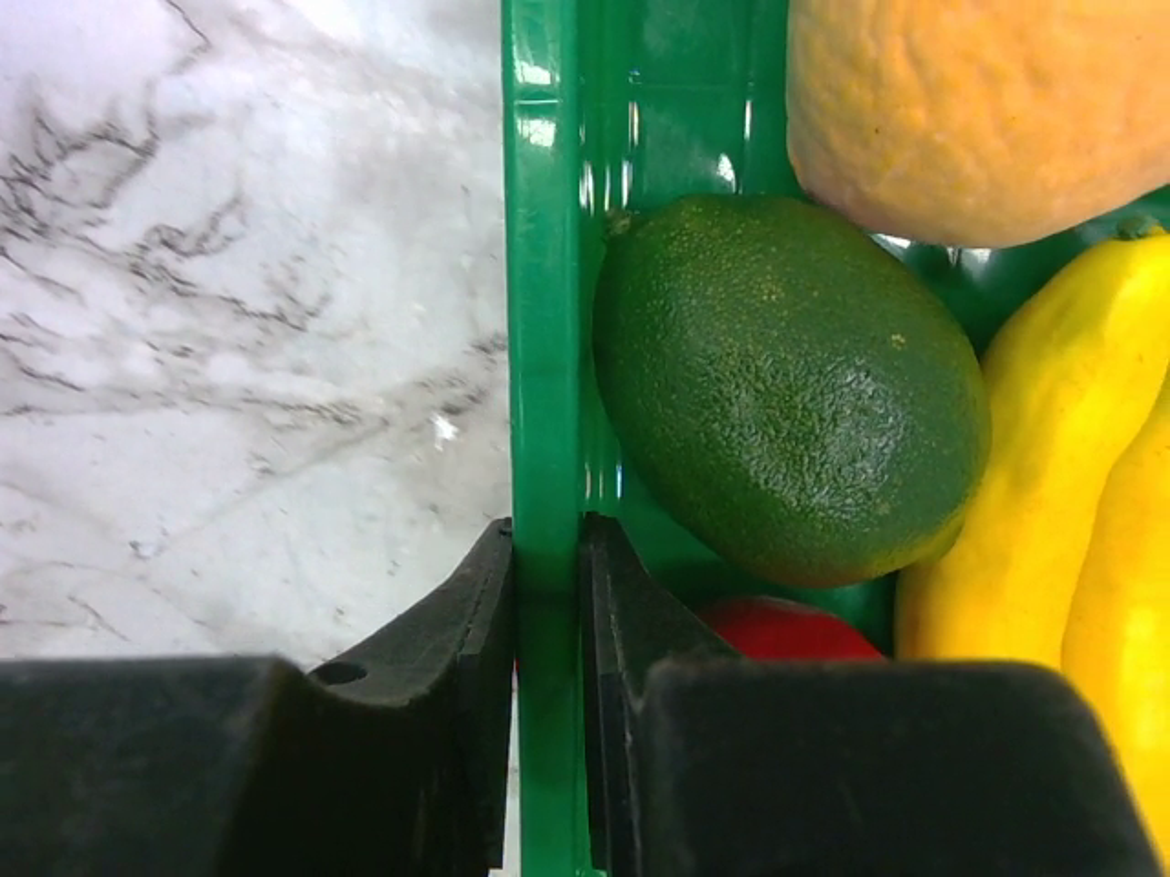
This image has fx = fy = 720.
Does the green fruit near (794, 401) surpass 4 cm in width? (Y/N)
Y

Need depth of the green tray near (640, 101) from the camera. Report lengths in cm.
It's 15.9 cm away.

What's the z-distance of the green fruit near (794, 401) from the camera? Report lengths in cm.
Estimated at 11.7 cm.

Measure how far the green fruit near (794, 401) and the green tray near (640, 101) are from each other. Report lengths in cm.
The distance is about 8.4 cm.

